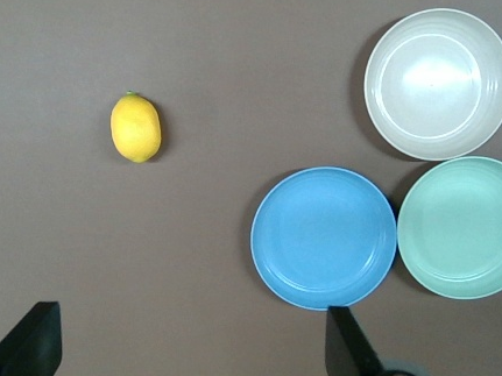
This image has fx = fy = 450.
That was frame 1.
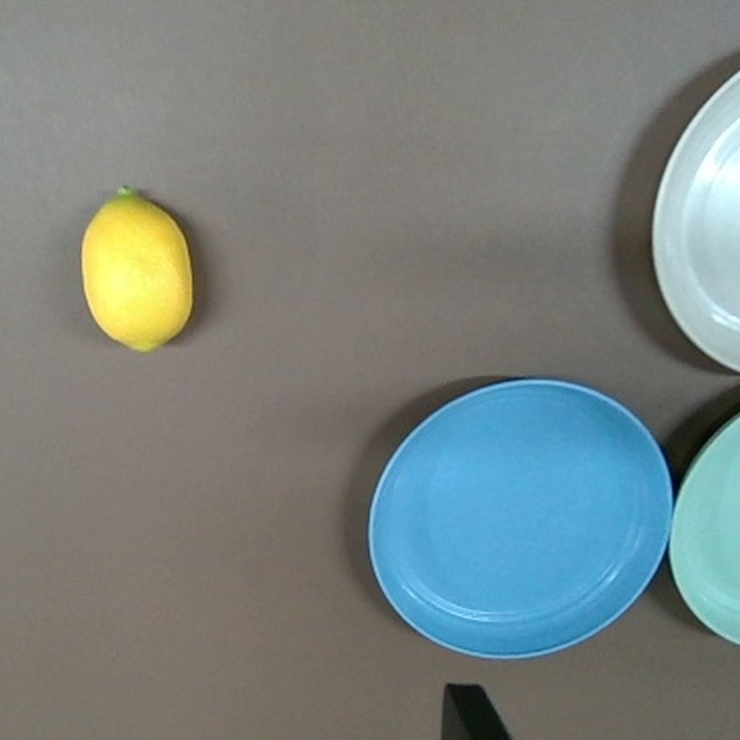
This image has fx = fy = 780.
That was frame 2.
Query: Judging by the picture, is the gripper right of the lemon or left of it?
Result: right
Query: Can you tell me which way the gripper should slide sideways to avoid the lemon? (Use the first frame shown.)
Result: right
